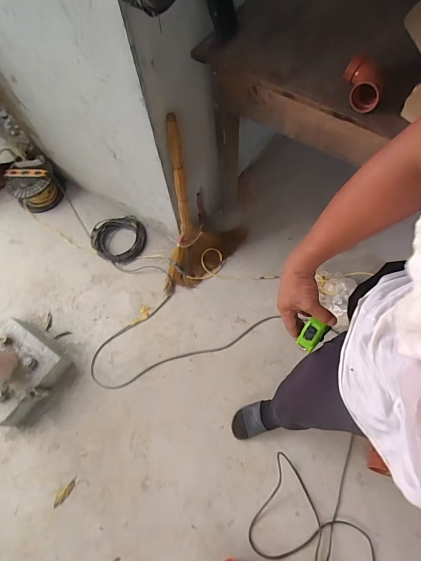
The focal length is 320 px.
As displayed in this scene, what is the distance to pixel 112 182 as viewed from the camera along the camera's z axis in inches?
52.92

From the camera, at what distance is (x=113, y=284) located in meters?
1.403

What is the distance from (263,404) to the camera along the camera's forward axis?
44.77 inches

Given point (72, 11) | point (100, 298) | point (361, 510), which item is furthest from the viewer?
point (100, 298)

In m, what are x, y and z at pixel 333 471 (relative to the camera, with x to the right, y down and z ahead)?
(0.413, 0.639, 1.082)

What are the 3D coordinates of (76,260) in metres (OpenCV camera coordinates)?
(-0.602, -0.089, 1.449)

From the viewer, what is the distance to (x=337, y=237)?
0.449 m

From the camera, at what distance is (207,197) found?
136.8 cm

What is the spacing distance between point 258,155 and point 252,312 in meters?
0.768

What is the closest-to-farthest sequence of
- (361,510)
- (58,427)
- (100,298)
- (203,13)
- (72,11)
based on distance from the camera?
(72,11) < (203,13) < (361,510) < (58,427) < (100,298)

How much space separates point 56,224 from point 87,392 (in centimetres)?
78.2

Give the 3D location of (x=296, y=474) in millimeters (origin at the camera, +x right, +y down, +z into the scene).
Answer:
(289, 652, 1086)

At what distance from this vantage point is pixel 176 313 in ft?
4.352

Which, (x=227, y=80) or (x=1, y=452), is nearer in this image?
(x=227, y=80)

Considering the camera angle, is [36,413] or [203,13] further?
[36,413]

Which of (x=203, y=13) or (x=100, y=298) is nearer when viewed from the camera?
(x=203, y=13)

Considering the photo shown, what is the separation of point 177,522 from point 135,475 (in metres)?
0.198

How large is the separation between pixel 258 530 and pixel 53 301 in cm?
114.4

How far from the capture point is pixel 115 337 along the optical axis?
1298mm

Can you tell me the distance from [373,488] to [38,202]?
178.1 cm

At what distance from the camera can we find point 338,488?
1064mm

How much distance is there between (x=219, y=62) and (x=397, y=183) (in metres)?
0.727

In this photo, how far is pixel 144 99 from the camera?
2.714 ft
